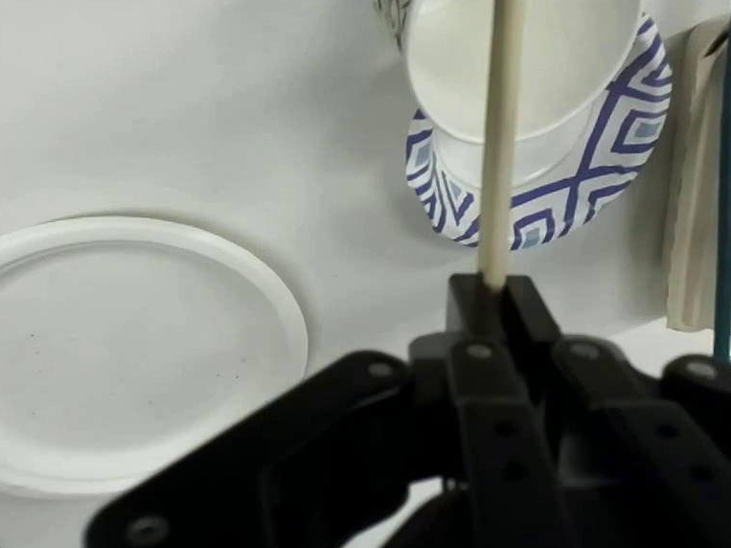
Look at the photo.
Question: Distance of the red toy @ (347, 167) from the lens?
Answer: Red toy not found.

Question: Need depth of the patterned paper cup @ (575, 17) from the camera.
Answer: Approx. 26.3 centimeters.

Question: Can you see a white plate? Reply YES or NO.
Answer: YES.

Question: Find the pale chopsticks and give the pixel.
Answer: (503, 95)

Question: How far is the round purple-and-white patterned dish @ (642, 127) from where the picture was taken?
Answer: Approx. 38.9 centimeters.

